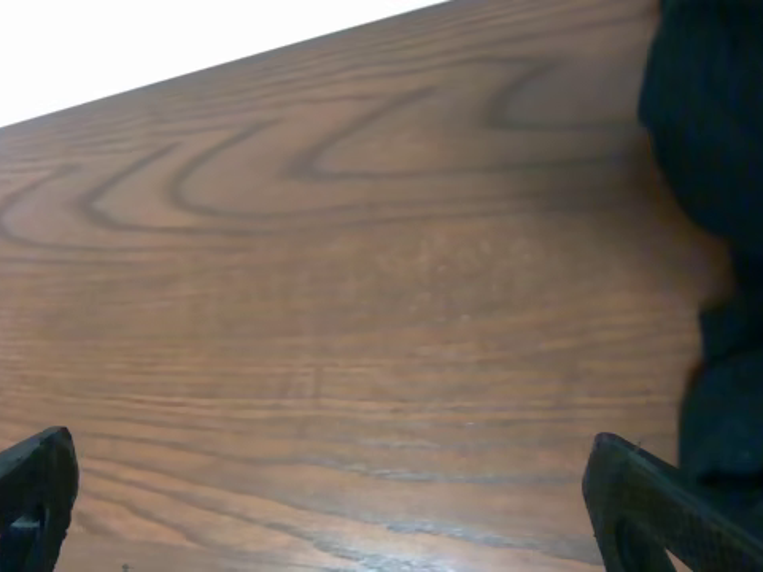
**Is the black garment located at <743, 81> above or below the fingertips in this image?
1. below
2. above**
2. above

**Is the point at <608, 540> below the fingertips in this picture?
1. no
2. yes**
2. yes

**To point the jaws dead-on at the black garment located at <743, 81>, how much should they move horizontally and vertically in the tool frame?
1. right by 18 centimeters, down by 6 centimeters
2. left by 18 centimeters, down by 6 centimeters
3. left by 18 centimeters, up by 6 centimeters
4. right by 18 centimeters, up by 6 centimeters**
4. right by 18 centimeters, up by 6 centimeters

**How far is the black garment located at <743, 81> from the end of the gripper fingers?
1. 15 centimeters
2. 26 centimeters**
2. 26 centimeters

